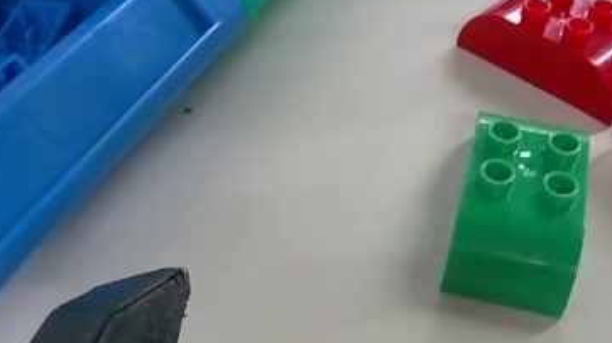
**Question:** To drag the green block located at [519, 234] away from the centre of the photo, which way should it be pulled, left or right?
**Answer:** right

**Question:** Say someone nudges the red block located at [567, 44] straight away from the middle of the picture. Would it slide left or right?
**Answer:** right

